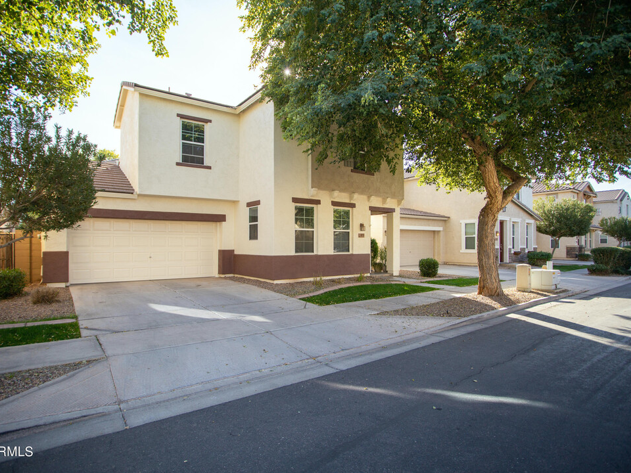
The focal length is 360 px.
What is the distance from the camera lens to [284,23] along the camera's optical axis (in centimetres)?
871

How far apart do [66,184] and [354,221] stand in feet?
35.6

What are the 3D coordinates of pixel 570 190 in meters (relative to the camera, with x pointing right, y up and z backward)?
(24.46, 4.45, -35.04)

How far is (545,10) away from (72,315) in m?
12.2

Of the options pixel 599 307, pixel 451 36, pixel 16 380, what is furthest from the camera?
pixel 599 307

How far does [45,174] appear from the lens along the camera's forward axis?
23.5ft

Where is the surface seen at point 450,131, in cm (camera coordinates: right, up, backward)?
(372, 292, -1003)

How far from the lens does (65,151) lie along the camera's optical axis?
7.53 meters

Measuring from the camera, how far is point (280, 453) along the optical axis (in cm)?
328

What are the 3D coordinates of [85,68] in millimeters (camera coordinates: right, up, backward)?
(-6125, 4465, -9476)

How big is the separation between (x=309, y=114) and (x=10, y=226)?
711 centimetres

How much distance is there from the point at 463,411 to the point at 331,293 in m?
7.76

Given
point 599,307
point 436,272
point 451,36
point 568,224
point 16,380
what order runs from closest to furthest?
point 16,380, point 451,36, point 599,307, point 436,272, point 568,224

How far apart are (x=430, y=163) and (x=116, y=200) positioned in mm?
11570

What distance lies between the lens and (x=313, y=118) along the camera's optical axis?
863cm

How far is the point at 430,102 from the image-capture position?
26.0ft

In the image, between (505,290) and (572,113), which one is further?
(505,290)

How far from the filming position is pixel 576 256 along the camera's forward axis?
104 ft

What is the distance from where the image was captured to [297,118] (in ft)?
29.0

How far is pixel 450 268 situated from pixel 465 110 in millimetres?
14405

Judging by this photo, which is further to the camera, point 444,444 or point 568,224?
point 568,224

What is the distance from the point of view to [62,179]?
7.31 meters

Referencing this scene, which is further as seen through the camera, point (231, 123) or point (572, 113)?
point (231, 123)
